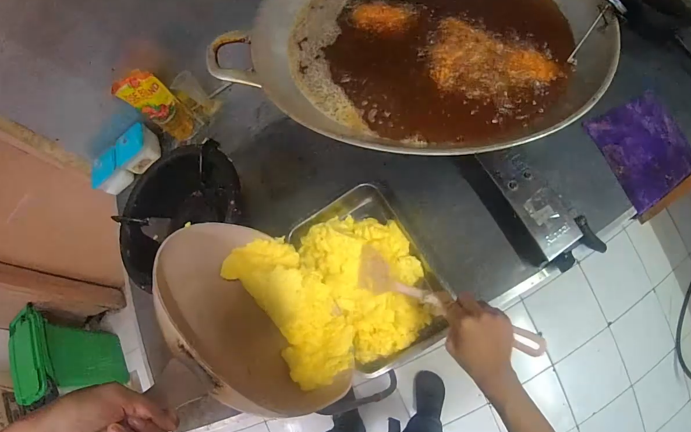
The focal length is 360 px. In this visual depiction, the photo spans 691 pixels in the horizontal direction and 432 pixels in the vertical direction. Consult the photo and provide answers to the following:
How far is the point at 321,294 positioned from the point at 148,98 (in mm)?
589

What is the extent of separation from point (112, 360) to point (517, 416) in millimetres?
1793

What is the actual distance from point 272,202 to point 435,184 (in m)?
0.343

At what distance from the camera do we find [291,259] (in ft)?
1.826

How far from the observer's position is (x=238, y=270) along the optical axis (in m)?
0.527

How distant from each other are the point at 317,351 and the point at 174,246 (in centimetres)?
28.4

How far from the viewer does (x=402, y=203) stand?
2.187 ft

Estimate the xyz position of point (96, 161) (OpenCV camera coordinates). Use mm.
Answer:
(-677, -166, 800)

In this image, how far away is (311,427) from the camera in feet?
4.230

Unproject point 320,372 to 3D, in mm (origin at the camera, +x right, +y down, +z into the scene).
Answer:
(-36, 235, 501)

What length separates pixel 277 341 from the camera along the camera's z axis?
20.52 inches

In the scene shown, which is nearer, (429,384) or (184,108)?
(184,108)

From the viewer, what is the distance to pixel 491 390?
36.5 cm

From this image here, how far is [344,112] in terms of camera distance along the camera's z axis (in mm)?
468

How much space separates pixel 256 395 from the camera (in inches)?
16.96

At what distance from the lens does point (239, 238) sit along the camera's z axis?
1.806ft

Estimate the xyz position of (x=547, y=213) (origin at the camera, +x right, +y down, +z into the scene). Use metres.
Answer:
(0.332, -0.010, 0.522)

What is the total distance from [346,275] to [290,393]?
22.9 cm

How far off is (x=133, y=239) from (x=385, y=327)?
0.532m
